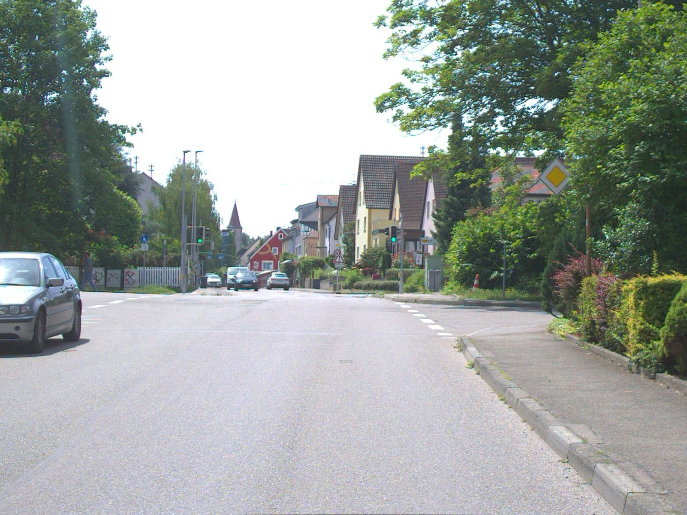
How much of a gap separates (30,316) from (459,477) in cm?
1147

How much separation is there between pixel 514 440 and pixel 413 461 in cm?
139

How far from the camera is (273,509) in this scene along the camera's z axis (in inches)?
329

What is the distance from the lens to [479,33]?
42611 mm

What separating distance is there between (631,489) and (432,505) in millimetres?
1144

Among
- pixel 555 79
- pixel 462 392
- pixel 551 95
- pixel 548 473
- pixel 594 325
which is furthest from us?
pixel 551 95

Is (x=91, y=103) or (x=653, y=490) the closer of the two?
(x=653, y=490)

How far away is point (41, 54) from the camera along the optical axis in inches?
2562

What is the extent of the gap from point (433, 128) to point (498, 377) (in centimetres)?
3005

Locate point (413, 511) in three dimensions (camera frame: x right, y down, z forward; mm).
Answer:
(394, 1430, 8327)

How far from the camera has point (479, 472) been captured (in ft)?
32.1

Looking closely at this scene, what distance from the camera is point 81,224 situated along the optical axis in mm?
64083

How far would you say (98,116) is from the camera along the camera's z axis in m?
64.5

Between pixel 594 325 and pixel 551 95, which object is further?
pixel 551 95

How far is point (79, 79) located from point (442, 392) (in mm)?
53033

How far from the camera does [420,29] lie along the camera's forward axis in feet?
143

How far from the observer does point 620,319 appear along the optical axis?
1771cm

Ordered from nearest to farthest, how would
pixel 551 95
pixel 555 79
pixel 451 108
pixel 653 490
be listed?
pixel 653 490, pixel 555 79, pixel 451 108, pixel 551 95

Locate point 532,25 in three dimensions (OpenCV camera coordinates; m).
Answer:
(5.92, -7.25, 46.12)

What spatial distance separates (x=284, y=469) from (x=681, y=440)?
2.81 meters

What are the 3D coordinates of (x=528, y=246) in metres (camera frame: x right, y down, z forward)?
(6.36, -0.38, 50.54)

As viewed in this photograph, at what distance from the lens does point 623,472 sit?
8927 mm

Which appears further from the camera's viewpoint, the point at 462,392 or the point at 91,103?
the point at 91,103
